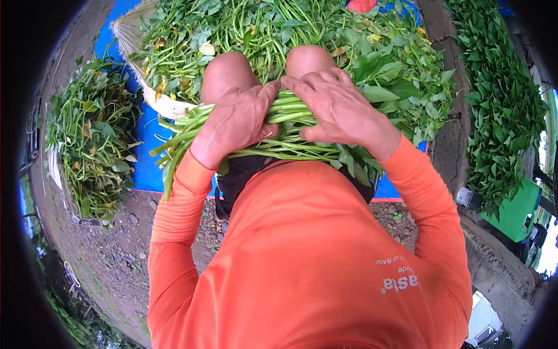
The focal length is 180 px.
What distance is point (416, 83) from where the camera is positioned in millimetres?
487

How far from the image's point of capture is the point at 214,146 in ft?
0.79

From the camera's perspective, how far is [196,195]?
0.26 metres

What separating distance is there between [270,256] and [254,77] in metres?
0.36

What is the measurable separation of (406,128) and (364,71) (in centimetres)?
14.2

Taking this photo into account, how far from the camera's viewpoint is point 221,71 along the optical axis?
29.4 cm

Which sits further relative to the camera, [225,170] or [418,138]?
[418,138]

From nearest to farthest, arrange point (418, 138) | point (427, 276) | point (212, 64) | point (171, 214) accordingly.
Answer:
1. point (427, 276)
2. point (171, 214)
3. point (212, 64)
4. point (418, 138)

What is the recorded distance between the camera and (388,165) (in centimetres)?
25.2

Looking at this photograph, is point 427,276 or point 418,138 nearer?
point 427,276

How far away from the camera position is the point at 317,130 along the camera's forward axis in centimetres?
29.5

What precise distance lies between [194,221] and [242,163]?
0.17 meters

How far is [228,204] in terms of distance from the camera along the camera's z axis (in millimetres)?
403

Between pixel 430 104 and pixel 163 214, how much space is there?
0.88 metres

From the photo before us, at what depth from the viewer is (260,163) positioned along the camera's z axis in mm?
389

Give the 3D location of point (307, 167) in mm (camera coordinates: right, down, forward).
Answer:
(22, -23, 332)

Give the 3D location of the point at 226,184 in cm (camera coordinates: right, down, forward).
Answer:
(-16.4, 1.2, 40.4)

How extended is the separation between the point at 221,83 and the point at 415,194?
420 mm

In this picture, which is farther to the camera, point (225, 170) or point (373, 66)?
point (225, 170)

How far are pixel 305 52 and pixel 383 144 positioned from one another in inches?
10.38

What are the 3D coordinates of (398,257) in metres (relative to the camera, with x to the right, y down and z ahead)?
(0.128, 0.097, 0.181)

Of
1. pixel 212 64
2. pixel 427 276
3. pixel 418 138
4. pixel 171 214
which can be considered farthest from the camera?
pixel 418 138

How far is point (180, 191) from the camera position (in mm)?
241
